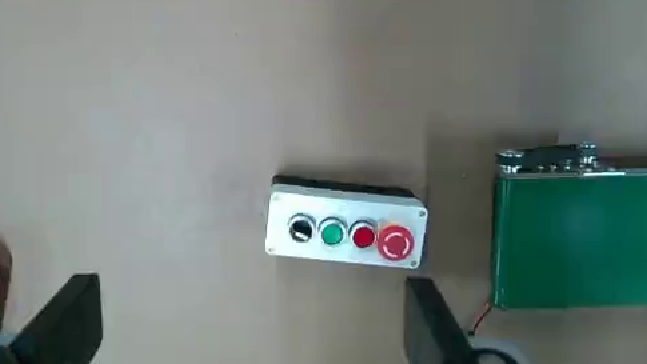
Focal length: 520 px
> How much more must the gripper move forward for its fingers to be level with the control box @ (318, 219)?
388 mm
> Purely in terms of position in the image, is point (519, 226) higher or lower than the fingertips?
higher
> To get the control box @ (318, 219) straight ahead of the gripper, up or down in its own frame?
down
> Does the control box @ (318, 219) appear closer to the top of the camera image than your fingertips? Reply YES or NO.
YES
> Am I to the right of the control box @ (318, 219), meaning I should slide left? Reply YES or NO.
NO
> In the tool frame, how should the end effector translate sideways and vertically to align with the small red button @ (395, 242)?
right: 118 mm and down: 128 mm
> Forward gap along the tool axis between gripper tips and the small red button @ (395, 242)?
372 mm
